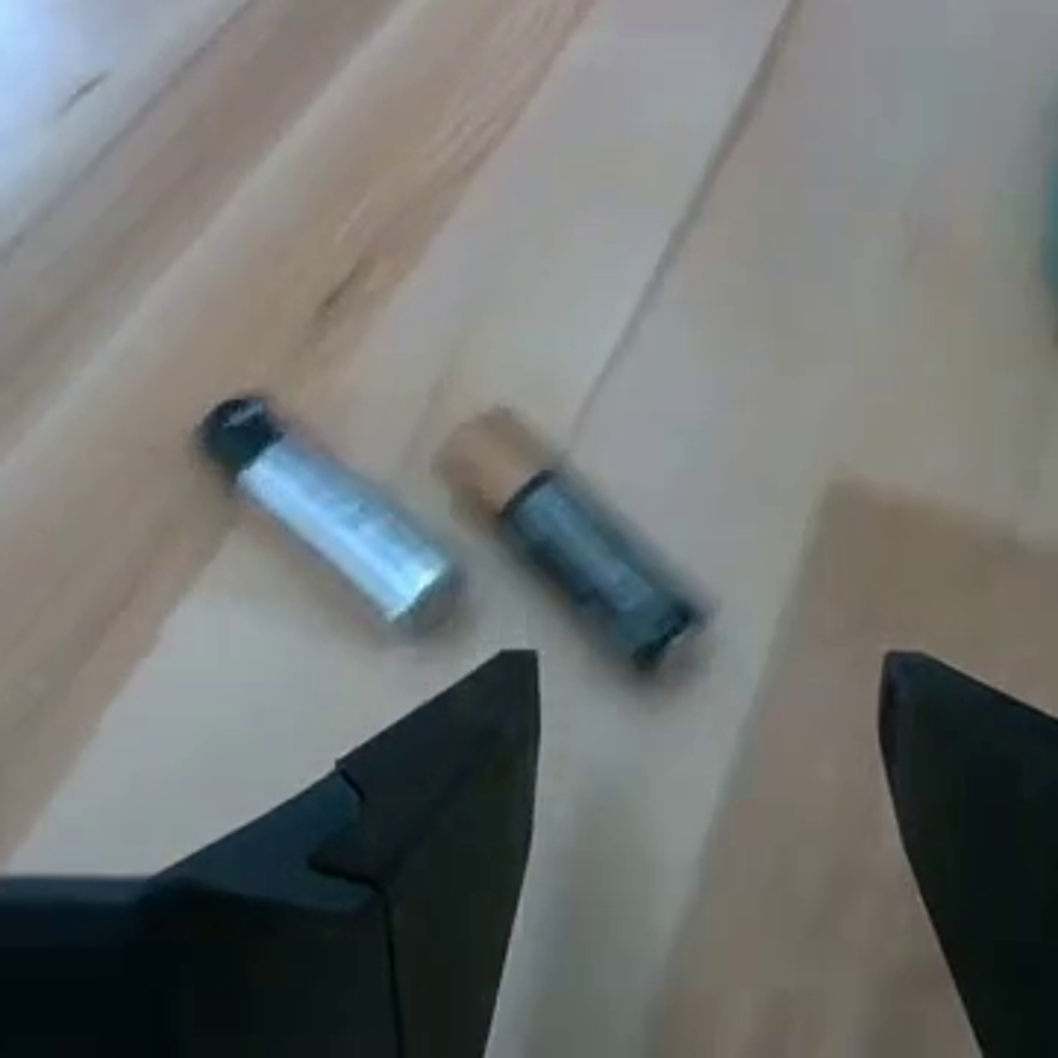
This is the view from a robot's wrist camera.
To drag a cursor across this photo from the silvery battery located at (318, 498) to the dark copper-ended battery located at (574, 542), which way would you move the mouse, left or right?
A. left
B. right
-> B.
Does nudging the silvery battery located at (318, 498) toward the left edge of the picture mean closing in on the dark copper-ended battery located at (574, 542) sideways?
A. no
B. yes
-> A.
